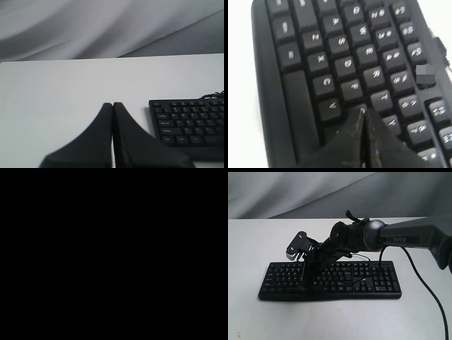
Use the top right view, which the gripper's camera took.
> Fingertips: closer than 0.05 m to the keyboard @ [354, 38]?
No.
